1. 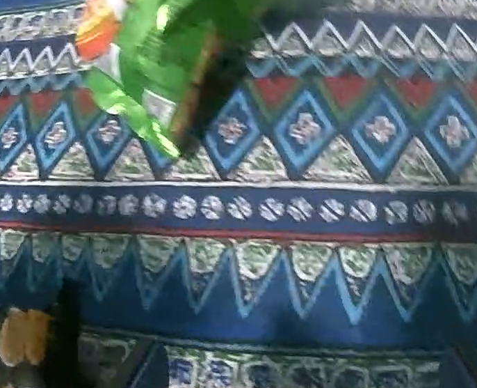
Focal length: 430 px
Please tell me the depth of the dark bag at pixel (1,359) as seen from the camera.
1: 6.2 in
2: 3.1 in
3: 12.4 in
1
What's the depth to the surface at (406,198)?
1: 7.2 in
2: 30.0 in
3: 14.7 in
1
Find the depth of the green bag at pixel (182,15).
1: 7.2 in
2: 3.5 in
1
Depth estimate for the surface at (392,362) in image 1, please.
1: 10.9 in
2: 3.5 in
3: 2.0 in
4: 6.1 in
4
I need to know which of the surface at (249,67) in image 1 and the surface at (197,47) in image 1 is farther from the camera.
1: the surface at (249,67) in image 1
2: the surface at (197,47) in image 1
1
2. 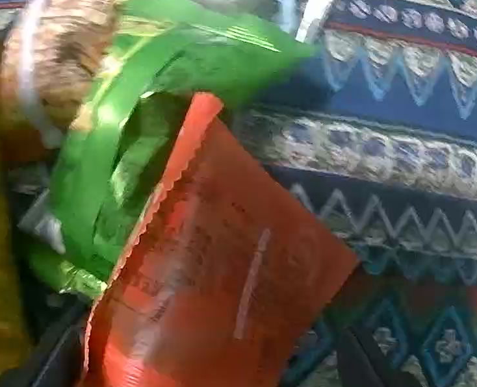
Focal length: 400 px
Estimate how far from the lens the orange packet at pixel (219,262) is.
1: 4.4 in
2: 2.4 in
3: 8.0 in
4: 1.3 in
1
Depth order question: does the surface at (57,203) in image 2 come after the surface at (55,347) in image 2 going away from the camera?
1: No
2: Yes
2
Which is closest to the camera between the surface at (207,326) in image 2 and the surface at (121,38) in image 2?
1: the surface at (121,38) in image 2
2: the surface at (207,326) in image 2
2
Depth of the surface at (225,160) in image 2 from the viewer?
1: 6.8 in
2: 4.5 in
2
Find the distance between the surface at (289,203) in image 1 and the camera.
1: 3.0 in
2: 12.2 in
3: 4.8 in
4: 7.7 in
4
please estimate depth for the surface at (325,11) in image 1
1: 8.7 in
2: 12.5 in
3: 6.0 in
1
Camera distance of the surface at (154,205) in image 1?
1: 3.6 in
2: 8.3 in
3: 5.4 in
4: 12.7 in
2
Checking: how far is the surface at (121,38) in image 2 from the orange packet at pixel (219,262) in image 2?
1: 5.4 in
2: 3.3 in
2
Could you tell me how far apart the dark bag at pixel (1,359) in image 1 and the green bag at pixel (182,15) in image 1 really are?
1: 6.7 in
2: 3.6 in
1
